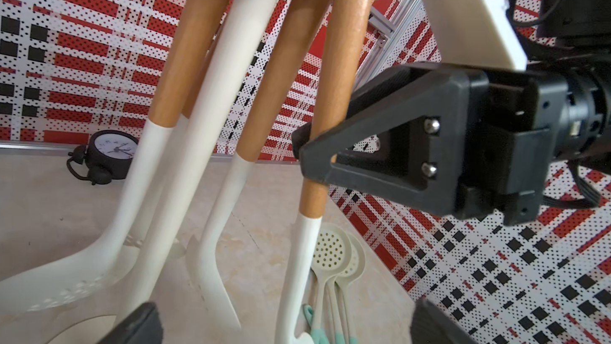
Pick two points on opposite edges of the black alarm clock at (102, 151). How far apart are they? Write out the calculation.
True size ≈ 10.2 cm
Edge pixels: (91, 182), (111, 129)
Apparent size = sqrt((111 - 91)^2 + (182 - 129)^2) = 57 px
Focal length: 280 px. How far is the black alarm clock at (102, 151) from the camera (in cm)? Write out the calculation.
Distance from the camera = focal length * true size / apparent size = 280 * 10.2 / 57 = 50.1 cm
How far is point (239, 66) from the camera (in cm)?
14.9
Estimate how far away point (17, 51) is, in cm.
42.0
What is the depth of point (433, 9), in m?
0.16
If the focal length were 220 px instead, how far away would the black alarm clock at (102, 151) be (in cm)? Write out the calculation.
Distance from the camera = focal length * true size / apparent size = 220 * 10.2 / 57 = 39.4 cm
